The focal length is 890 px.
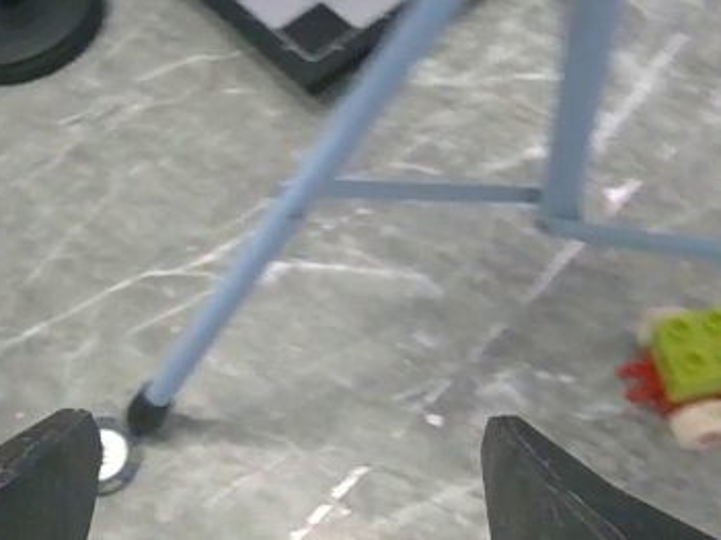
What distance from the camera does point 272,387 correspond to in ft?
1.442

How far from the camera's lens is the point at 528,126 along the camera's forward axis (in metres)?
0.514

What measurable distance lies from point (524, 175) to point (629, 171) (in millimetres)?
56

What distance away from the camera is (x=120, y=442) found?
428 mm

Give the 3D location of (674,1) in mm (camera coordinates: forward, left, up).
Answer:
(556, -189, 162)

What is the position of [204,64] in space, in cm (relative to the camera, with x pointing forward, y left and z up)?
(56.1, 9.8, 12.8)

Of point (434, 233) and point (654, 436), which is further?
point (434, 233)

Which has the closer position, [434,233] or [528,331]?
[528,331]

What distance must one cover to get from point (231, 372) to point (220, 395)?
0.043 feet

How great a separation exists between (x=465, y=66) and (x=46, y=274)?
27.2cm

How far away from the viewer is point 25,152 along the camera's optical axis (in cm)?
53.6

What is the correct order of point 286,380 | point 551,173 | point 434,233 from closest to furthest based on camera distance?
point 551,173 → point 286,380 → point 434,233

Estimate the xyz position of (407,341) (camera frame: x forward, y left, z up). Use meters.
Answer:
(0.447, -0.023, -0.036)

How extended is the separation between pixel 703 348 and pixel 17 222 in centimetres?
37.1

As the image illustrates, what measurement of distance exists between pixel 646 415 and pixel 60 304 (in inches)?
12.00

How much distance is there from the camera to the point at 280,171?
1.679 feet

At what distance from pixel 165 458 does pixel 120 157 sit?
0.195 m

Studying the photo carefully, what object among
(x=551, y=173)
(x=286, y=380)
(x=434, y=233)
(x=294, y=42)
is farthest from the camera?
(x=294, y=42)

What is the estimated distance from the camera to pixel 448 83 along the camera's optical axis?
0.536 m

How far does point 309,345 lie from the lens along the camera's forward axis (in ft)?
1.477

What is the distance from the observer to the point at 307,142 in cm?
52.2

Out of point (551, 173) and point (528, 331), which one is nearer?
point (551, 173)

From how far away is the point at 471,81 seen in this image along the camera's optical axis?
1.756 ft
